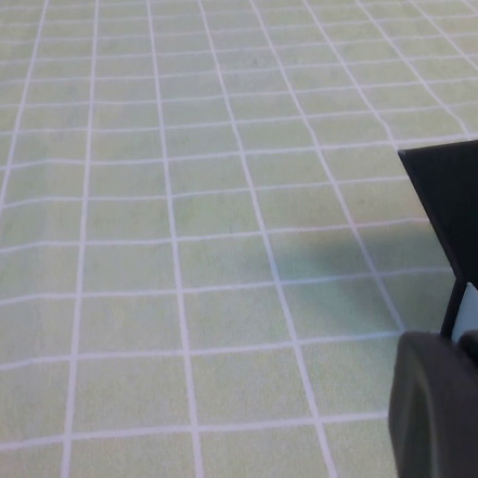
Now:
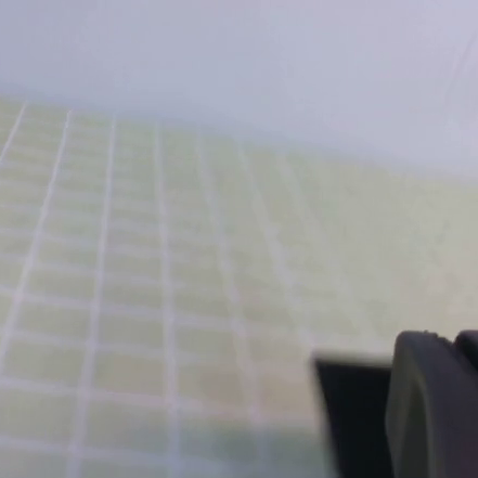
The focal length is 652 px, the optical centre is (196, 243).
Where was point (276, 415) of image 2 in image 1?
[375, 222]
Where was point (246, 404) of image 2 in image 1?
[341, 218]
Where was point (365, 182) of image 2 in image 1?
out of view
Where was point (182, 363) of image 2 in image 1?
[266, 193]
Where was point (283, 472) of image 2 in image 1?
[392, 273]
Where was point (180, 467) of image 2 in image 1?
[285, 288]
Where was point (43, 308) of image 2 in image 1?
[115, 170]
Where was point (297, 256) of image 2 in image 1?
[367, 63]
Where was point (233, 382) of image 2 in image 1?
[323, 200]
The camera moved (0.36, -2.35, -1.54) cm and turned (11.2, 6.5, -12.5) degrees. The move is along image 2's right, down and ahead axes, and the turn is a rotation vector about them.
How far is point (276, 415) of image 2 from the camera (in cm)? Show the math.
In image 1: (375, 222)
Lens distortion: small
Without the rotation = (375, 222) rotated by (-11.2, -6.5, 12.5) degrees = (287, 380)
Shift in y = 380 − 415 = -35 px
Pixels from centre = 380 − 243 = 137 px
Depth = (focal length × move down − pixels from centre × move ahead) ÷ shift = (652 × (-2.35) − 137 × (-1.54)) ÷ (-35) = (-1532.2 − (-210.98)) ÷ (-35) = -1321.22 ÷ (-35) = 37.7 cm
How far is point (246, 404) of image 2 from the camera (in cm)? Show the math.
In image 1: (341, 218)
Lens distortion: small
Without the rotation = (341, 218) rotated by (-11.2, -6.5, 12.5) degrees = (255, 369)
Shift in y = 369 − 404 = -35 px
Pixels from centre = 369 − 243 = 126 px
Depth = (focal length × move down − pixels from centre × move ahead) ÷ shift = (652 × (-2.35) − 126 × (-1.54)) ÷ (-35) = (-1532.2 − (-194.04)) ÷ (-35) = -1338.16 ÷ (-35) = 38.2 cm
